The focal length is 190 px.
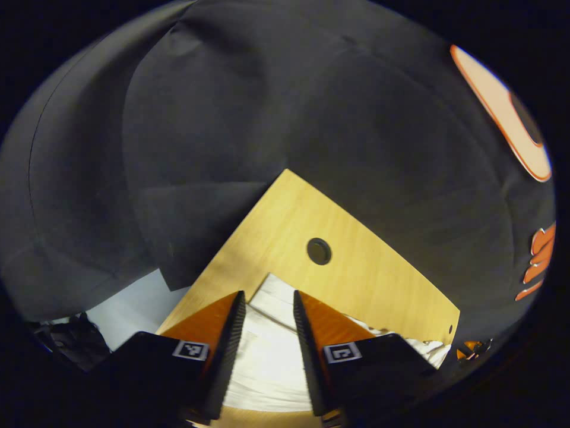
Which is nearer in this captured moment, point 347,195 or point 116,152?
point 116,152

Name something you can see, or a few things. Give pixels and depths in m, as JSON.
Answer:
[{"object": "white trousers", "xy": [271, 351], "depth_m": 0.191}]

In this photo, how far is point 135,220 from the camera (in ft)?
1.02

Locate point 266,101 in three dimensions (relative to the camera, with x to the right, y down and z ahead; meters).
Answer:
(-0.024, -0.186, 0.233)

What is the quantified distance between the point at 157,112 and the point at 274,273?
1.025ft

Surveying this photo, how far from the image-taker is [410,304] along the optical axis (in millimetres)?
370

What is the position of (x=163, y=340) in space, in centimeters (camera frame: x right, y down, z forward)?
(-5.6, 6.9, 5.7)

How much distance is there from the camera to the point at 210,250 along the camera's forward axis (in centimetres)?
57.2

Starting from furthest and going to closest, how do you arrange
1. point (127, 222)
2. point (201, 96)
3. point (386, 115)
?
point (127, 222)
point (386, 115)
point (201, 96)

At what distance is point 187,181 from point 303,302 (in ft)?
1.01

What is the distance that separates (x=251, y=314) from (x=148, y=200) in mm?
291

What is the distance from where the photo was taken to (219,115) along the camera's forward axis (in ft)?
0.75

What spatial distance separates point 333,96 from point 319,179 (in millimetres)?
210

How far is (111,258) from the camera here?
0.35 meters

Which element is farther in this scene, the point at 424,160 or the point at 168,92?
the point at 424,160

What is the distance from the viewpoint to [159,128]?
19.8 cm

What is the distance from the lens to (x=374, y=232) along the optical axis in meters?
0.44

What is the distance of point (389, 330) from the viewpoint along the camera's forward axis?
0.30 meters
